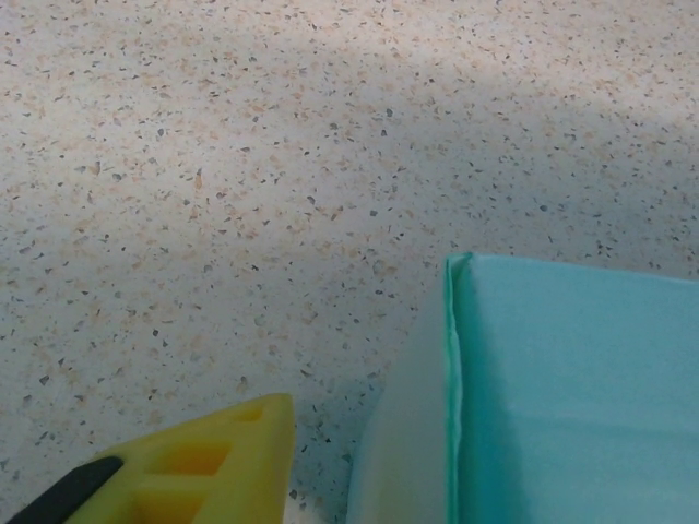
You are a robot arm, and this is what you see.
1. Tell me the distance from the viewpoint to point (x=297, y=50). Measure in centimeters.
Around 20.1 centimeters.
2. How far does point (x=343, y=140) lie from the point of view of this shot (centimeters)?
Around 18.4 centimeters.
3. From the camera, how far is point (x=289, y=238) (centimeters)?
Around 16.5 centimeters.
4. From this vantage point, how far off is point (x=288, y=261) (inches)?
Around 6.4 inches.
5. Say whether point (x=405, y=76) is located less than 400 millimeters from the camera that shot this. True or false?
True.
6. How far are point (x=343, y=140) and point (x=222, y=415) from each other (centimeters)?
Around 13.5 centimeters.
